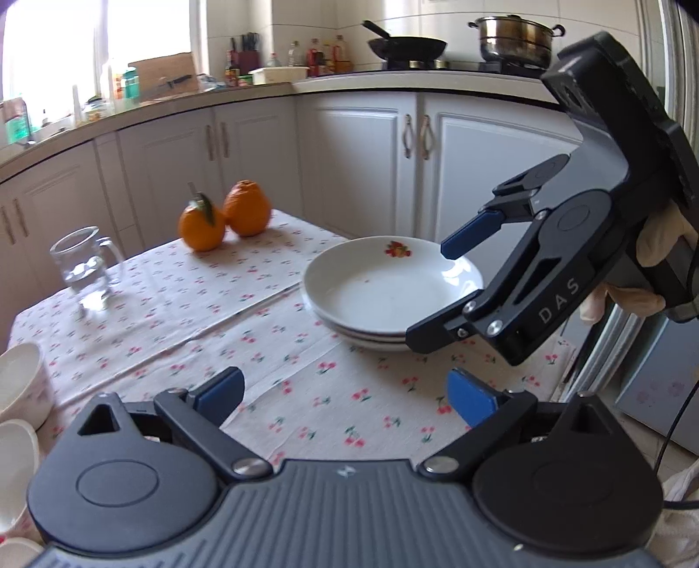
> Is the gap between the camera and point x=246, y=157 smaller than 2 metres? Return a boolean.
true
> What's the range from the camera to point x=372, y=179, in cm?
~110.9 centimetres
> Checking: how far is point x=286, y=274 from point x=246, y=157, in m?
~0.987 metres
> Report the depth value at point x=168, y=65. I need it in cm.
~108.7 centimetres
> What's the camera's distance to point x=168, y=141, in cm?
~94.2 centimetres
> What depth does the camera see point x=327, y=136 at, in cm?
~117.1 centimetres
